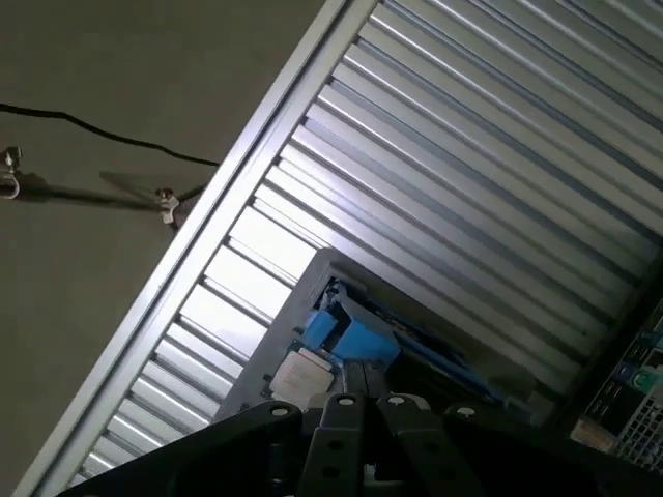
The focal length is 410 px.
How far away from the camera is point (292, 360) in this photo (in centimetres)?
32.2

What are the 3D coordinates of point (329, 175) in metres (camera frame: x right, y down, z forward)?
(-0.002, -0.065, 0.341)

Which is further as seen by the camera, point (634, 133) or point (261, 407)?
point (634, 133)

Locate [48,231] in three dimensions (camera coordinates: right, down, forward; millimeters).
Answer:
(-806, -64, 1150)

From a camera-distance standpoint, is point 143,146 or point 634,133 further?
point 143,146

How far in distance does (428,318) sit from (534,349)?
0.094 meters

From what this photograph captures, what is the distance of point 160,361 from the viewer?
34.8cm

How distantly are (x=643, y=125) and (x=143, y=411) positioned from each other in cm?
48.6

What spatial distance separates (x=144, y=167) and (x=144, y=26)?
38.8cm

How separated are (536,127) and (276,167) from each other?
0.219m

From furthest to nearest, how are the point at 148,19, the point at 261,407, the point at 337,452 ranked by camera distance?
the point at 148,19, the point at 261,407, the point at 337,452

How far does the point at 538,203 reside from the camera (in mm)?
339

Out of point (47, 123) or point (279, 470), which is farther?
point (47, 123)

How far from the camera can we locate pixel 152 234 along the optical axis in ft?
3.734

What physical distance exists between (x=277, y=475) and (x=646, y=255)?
0.367m

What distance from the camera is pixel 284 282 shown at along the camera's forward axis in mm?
343

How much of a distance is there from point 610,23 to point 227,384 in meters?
0.441

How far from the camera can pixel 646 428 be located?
10.86 inches

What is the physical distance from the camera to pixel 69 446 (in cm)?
35.0

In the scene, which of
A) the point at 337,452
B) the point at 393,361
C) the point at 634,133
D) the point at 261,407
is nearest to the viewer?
the point at 337,452

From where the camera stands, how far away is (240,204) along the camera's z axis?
1.116 feet

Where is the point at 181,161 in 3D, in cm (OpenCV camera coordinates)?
(-41.7, -25.8, 113.1)

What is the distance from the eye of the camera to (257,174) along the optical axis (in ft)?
1.116
